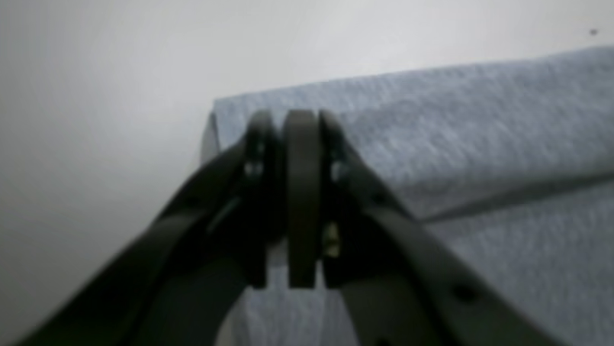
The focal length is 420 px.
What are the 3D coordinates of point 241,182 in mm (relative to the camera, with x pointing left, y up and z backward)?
(15, -2, -91)

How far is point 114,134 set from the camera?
22.4 cm

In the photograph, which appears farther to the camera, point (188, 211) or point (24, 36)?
point (24, 36)

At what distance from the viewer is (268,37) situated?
226mm

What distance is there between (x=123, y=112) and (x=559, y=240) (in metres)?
0.226

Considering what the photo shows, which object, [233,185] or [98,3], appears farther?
[98,3]

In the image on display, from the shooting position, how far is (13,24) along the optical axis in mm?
227

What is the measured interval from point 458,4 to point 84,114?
220mm

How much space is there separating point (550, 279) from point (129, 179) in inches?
8.35

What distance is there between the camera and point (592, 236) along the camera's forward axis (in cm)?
19.4

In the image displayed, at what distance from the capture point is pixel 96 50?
8.87 inches

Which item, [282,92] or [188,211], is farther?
[282,92]

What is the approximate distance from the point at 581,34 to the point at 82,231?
29.7 cm

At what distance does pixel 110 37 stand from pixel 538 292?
0.252 m

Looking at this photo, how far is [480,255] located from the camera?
0.194 m

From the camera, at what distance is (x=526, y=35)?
23.2 cm

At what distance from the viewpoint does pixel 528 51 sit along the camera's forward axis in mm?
232

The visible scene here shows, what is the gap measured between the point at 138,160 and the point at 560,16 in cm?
24.9

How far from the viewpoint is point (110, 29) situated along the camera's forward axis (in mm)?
226

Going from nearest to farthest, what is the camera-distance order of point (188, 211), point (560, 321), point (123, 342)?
1. point (123, 342)
2. point (188, 211)
3. point (560, 321)

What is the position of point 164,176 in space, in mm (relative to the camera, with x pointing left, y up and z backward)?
(78, -2, -223)

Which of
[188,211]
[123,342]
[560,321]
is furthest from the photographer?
[560,321]

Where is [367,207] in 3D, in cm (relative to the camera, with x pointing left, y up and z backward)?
(-1.2, -0.7, -8.3)
